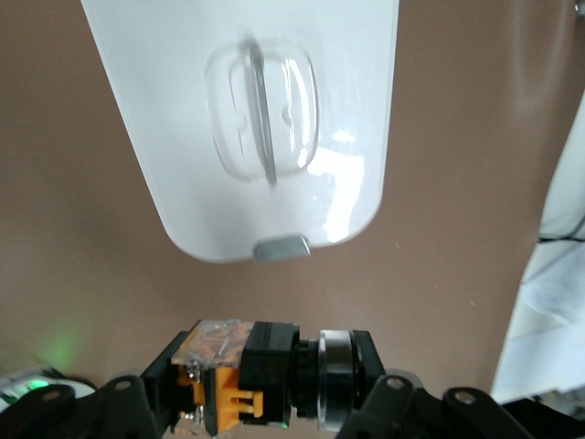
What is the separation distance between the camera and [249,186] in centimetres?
34.7

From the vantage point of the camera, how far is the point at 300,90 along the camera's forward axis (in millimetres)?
303

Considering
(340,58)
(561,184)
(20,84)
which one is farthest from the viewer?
(561,184)

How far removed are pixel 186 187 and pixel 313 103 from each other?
0.142 metres

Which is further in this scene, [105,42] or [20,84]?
[20,84]

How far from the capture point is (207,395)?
0.377 ft

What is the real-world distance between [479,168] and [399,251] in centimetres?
19.3

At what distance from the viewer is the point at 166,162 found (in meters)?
0.319

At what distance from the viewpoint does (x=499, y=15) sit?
17.26 inches

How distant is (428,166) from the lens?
55.2cm

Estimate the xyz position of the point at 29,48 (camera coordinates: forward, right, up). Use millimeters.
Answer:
(379, -286, 188)

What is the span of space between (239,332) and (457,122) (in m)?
0.499

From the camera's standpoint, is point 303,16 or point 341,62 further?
point 341,62

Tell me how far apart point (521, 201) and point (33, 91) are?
74.8 cm

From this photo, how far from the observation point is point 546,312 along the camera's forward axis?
849 millimetres

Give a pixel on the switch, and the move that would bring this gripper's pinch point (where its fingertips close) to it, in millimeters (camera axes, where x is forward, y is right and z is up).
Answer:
(248, 375), offset (-50, -5, 13)

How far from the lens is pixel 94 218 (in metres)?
0.507

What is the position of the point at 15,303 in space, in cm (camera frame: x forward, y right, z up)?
(56.9, -45.4, -12.9)
